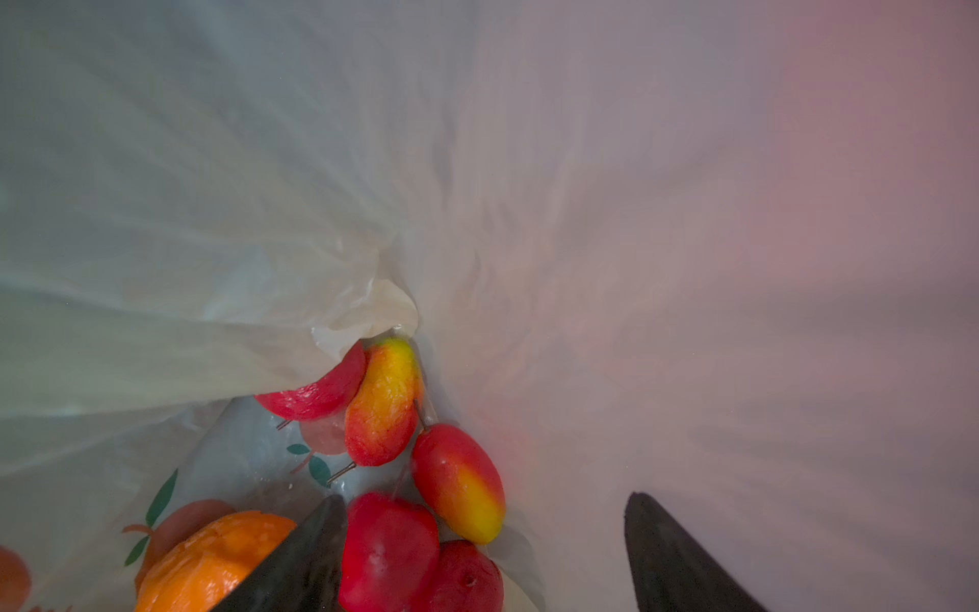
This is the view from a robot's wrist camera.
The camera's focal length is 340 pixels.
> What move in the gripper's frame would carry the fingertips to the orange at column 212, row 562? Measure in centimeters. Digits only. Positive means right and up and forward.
[-12.6, -7.7, 2.9]
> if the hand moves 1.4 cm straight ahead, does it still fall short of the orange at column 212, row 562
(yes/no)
yes
